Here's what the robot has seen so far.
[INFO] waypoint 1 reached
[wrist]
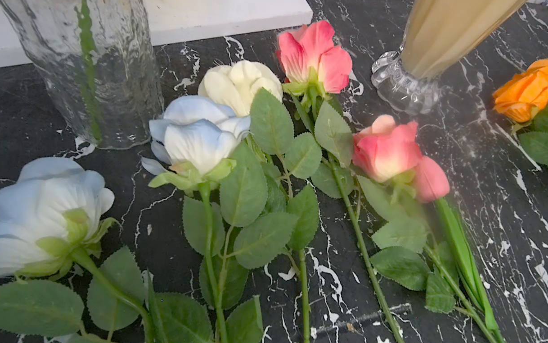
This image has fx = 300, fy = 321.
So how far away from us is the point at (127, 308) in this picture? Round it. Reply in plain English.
The point at (127, 308) sits about 21 centimetres away.
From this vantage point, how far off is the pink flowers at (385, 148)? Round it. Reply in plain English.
Close to 27 centimetres.
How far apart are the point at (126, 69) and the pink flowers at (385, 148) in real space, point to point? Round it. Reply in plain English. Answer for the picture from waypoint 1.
Around 21 centimetres.
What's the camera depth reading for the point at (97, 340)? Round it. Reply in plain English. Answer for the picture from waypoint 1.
The point at (97, 340) sits about 20 centimetres away.
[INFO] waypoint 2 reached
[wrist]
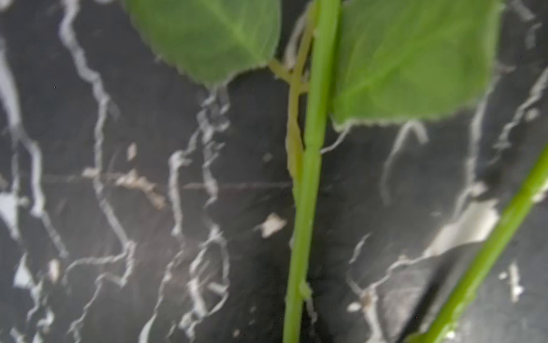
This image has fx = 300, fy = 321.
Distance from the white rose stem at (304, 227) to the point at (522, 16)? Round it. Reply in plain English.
Roughly 7 centimetres in a straight line.
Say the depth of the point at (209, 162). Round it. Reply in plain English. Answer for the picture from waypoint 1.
The camera is 23 centimetres from the point at (209, 162).
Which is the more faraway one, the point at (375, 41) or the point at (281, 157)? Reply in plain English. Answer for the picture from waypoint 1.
The point at (375, 41), by depth.
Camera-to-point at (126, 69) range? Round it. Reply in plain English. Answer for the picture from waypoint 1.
Close to 22 centimetres.
